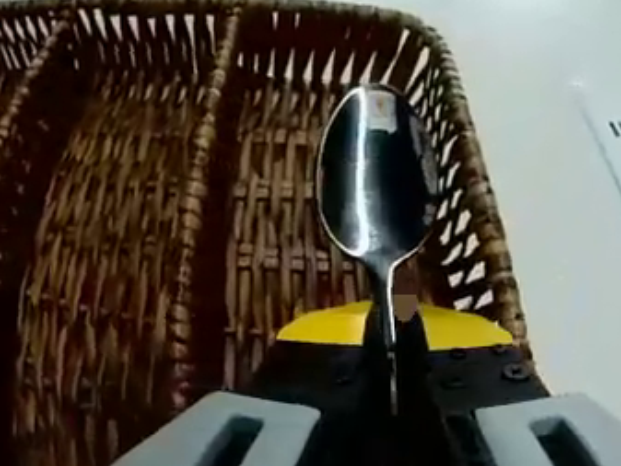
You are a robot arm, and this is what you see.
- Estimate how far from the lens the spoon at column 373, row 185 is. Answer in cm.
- 12.7 cm
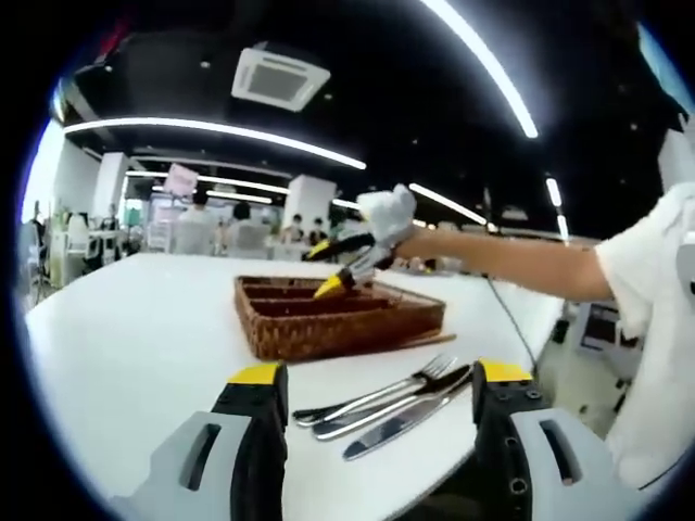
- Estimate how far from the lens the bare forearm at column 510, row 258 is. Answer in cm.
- 31.1 cm
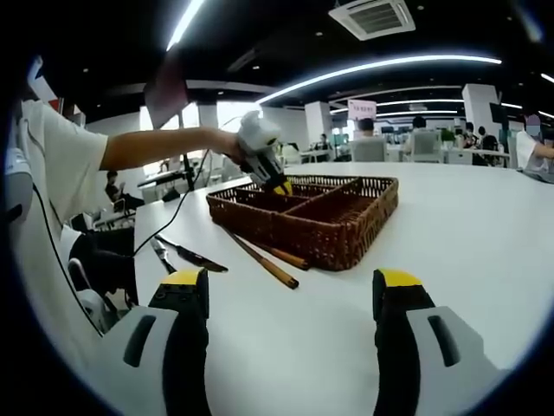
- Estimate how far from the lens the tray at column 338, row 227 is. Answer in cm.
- 16.3 cm
